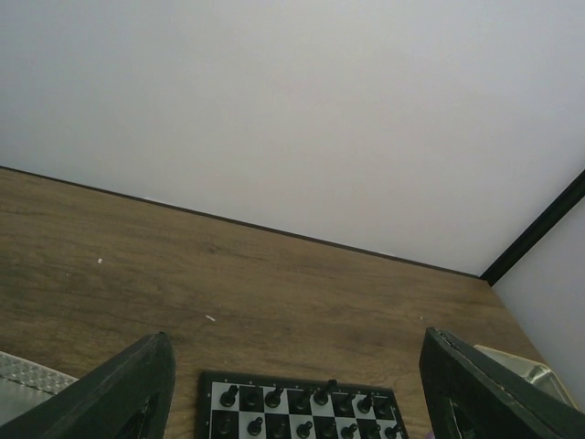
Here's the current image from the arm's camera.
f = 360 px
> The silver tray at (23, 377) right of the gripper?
no
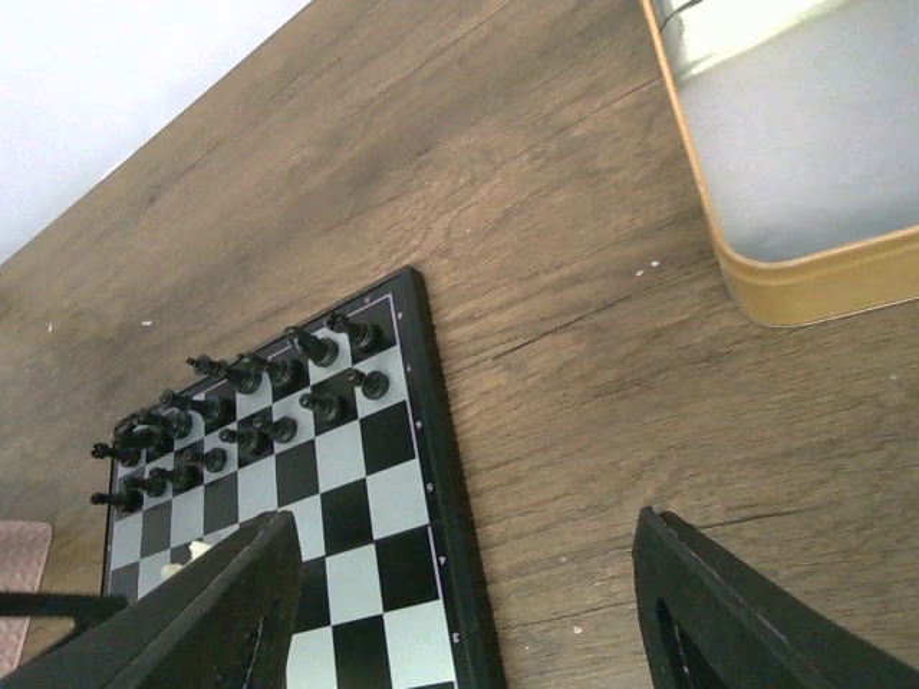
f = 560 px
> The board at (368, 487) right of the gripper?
no
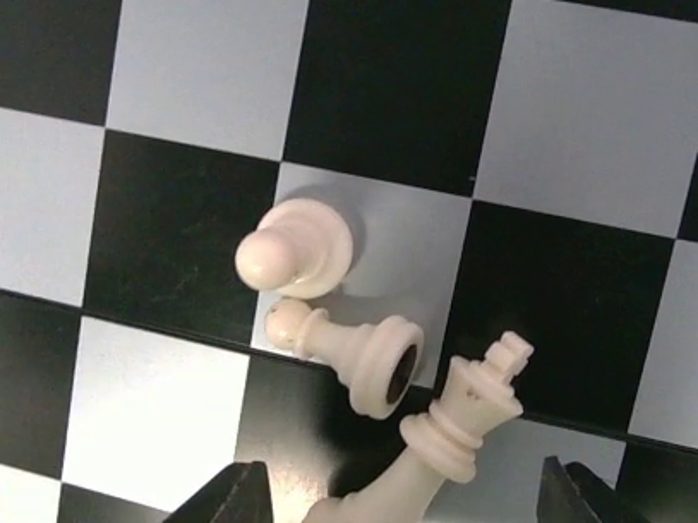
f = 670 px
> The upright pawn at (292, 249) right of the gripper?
no
